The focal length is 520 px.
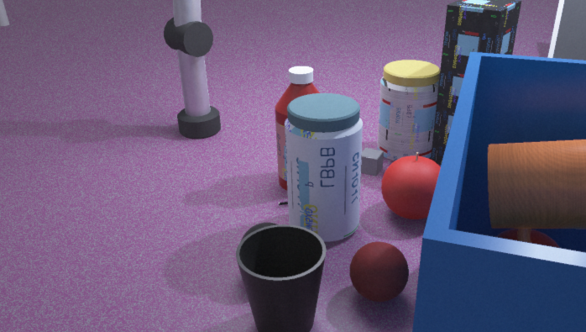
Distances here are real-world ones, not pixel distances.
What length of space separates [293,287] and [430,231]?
0.211 metres

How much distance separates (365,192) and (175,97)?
49.4 centimetres

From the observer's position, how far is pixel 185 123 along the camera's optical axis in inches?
32.74

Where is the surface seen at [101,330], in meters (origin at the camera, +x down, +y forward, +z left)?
(0.151, 0.482, 0.176)

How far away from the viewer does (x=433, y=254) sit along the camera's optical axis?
226mm

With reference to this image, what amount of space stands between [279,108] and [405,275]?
10.66 inches

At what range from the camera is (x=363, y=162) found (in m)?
0.718

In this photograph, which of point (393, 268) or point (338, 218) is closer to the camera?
point (393, 268)

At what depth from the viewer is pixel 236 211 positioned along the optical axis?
65.2 cm

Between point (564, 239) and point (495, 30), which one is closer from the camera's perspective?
point (564, 239)

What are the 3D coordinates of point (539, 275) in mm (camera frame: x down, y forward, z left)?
(45, 213, -103)

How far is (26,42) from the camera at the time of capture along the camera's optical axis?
141.3cm

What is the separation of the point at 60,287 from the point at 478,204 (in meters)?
0.434

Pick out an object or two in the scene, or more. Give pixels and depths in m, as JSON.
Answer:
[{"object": "mug", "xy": [567, 187], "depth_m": 0.386}, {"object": "ball", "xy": [379, 271], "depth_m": 0.470}, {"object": "block", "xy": [371, 161], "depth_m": 0.711}, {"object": "cup", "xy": [282, 297], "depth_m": 0.424}]

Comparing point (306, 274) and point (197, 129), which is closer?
point (306, 274)

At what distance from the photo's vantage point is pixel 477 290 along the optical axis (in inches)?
8.93

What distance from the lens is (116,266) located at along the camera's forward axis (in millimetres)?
564

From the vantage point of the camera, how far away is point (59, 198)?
693mm
